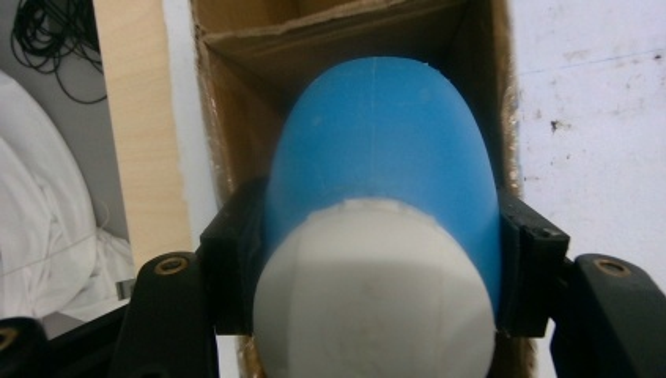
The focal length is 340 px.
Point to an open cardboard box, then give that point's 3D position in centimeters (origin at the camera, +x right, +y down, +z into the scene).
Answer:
(236, 101), at (-3.8, -3.5, 13.6)

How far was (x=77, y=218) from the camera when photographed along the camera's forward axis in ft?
3.542

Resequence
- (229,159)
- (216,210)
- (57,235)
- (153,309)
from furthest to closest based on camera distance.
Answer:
(57,235) > (216,210) > (229,159) > (153,309)

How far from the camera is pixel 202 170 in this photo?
0.310 meters

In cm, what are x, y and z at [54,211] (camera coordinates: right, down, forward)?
(-87.9, 7.2, 107.1)

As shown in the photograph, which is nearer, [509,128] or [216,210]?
[509,128]

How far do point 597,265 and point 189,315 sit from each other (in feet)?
0.271

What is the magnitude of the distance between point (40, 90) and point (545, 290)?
1.504 metres

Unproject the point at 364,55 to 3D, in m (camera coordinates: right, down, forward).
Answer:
(0.014, -0.058, 0.148)

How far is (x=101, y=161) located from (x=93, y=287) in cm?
40.4

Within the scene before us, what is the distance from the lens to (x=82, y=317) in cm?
109.8

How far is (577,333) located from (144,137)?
0.358 metres

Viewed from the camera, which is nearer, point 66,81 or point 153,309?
point 153,309

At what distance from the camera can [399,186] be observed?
0.236 feet

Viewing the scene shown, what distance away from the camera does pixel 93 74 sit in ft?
3.540

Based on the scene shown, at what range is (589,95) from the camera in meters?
0.239

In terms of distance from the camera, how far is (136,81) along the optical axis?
32.8 cm

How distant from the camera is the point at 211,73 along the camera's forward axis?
121 millimetres
